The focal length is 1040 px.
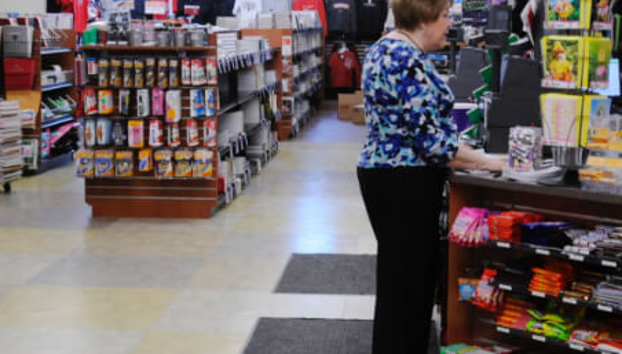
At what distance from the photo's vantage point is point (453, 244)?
4231mm

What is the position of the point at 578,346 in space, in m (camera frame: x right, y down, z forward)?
(0.95, 0.60, 3.69)

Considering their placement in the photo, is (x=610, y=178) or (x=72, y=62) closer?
(x=610, y=178)

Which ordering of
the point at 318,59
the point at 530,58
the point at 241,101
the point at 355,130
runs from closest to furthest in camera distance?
the point at 530,58
the point at 241,101
the point at 355,130
the point at 318,59

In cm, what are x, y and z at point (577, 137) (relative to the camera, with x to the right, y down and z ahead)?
(96, -14, 376)

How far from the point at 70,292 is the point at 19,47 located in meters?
5.26

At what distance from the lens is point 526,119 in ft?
14.8

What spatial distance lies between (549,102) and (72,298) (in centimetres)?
320

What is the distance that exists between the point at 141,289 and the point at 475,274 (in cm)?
251

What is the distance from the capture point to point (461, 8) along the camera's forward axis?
12.0 meters

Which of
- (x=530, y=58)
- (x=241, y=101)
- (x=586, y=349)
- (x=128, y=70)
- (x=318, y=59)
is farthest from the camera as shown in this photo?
(x=318, y=59)

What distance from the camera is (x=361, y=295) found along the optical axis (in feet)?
19.6

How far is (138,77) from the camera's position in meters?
8.11

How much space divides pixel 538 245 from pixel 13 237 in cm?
483

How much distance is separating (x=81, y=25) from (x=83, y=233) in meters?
9.34

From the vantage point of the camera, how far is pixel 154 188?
8.35 metres

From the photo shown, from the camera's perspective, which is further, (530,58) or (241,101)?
(241,101)

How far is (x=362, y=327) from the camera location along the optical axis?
5345 mm

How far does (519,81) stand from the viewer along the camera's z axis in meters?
4.46

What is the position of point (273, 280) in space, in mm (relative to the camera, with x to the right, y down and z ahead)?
(-230, 627, 6322)

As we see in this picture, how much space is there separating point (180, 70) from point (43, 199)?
2.02 metres

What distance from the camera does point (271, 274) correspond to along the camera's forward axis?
6.46 m

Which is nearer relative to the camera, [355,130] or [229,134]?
[229,134]
